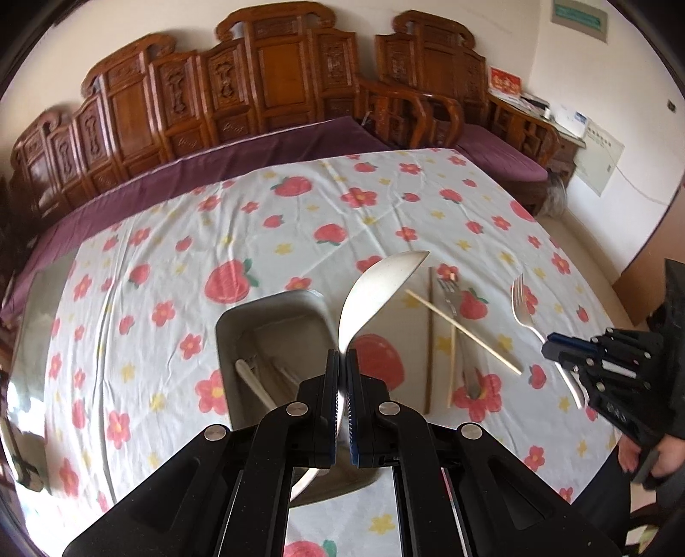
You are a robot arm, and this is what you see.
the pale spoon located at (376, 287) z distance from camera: 121mm
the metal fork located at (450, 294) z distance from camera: 347mm
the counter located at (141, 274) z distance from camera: 367mm
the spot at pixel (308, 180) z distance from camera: 511mm
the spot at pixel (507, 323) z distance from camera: 320mm
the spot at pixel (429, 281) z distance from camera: 360mm
